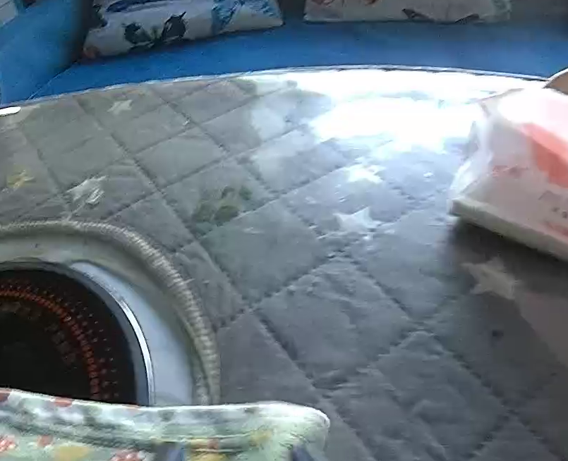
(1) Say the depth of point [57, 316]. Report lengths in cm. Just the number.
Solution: 24.6
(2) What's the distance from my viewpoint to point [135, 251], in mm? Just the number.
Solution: 273
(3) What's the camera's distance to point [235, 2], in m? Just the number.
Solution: 1.483
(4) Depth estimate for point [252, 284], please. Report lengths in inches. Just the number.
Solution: 9.5
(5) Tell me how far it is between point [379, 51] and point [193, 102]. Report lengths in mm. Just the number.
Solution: 994
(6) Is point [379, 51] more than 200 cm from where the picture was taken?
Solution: no
